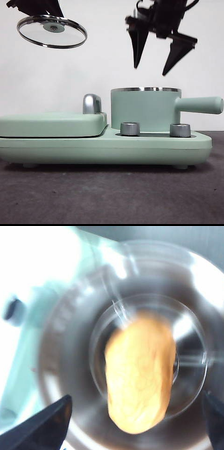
Prompt: How far away from the fingertips is the orange-brown potato near (138, 371)? Round it.
Response: Estimated at 5cm.

